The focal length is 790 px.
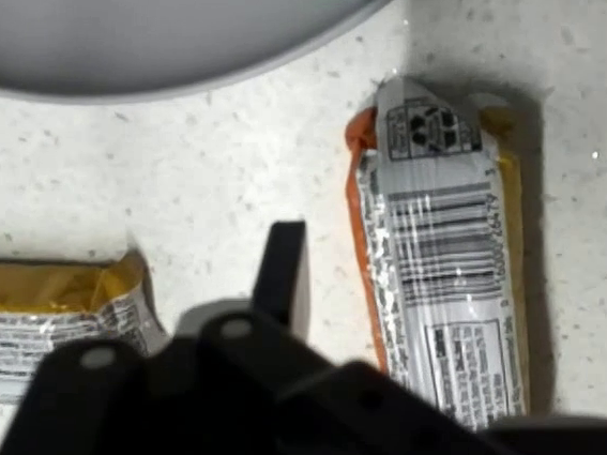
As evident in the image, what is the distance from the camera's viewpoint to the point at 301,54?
18.0 centimetres

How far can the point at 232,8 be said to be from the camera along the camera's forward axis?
0.19 meters

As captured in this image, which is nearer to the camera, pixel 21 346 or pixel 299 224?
pixel 299 224

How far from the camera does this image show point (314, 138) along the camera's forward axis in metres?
0.21

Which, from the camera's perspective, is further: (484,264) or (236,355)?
(484,264)

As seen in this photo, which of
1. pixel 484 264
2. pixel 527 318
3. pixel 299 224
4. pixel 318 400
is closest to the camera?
pixel 318 400

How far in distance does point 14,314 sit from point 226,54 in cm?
9.9

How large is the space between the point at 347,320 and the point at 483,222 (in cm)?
6.5

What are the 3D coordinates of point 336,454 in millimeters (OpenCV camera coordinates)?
(4, 25, 90)

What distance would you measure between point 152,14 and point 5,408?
0.530 feet

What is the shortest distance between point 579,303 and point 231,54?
4.57 inches

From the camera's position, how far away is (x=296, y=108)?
0.21 metres

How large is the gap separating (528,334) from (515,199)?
2.13 inches

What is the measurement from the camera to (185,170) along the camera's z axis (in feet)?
0.73

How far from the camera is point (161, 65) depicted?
7.82 inches

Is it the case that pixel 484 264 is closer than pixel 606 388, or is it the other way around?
pixel 484 264

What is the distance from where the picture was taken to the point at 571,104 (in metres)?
0.19

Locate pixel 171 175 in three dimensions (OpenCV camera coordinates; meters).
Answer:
(-0.037, -0.015, 0.225)

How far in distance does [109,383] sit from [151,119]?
124 mm

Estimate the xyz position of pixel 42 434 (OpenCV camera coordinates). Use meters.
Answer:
(-0.031, 0.024, 0.099)

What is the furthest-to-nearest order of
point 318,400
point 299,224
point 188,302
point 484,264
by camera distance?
point 188,302
point 484,264
point 299,224
point 318,400

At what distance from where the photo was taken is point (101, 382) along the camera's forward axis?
0.11 metres

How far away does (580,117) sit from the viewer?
190 millimetres
